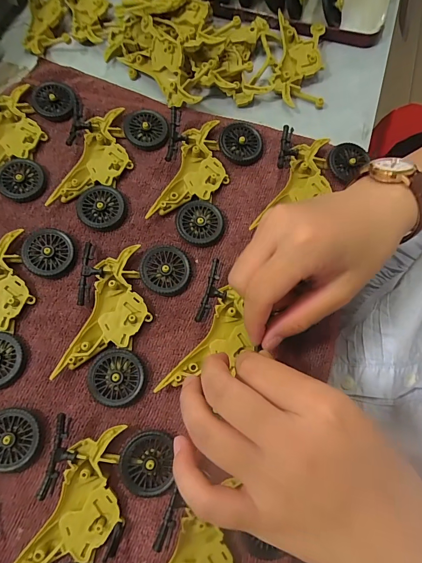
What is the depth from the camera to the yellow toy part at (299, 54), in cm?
32.3
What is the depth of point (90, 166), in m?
0.270
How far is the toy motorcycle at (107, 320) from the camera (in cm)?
23.9
